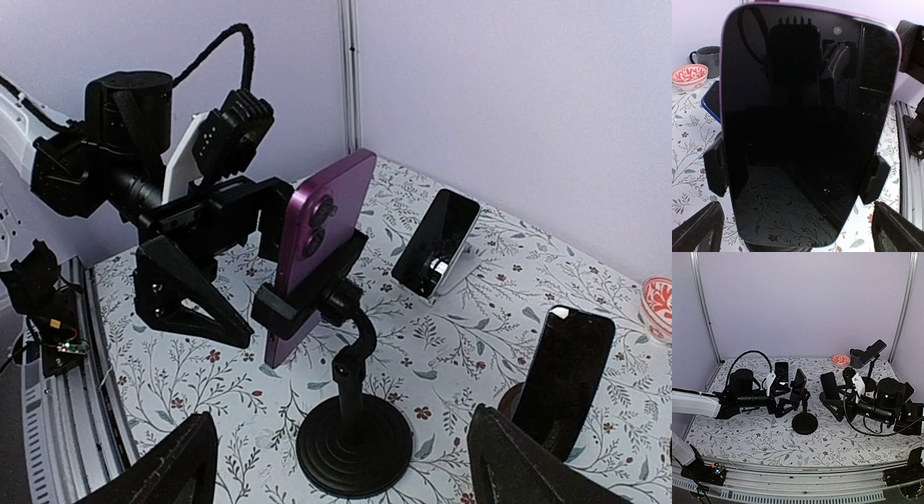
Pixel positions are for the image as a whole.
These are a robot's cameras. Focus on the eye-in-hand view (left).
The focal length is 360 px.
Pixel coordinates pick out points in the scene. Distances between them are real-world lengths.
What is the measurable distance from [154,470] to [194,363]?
377 millimetres

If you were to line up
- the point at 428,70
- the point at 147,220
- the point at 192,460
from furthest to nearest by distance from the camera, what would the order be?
the point at 428,70, the point at 147,220, the point at 192,460

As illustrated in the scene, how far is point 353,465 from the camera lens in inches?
11.17

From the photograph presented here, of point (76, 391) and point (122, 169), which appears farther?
point (76, 391)

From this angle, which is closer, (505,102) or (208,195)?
(208,195)

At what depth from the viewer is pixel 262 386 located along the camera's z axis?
1.233ft

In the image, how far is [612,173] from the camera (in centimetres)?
44.6

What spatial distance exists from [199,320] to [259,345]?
0.773ft

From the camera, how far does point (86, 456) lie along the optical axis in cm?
28.4

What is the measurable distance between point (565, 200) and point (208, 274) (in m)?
0.581

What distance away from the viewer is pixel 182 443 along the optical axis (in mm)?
76

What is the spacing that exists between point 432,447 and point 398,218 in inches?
16.72

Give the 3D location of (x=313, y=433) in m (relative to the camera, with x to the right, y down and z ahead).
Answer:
(-0.023, 0.176, 0.314)

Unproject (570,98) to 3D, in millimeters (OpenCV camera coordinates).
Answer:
(375, -244, 456)

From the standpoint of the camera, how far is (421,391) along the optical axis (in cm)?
35.9

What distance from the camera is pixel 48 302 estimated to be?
0.393 metres

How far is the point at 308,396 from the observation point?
1.191 feet
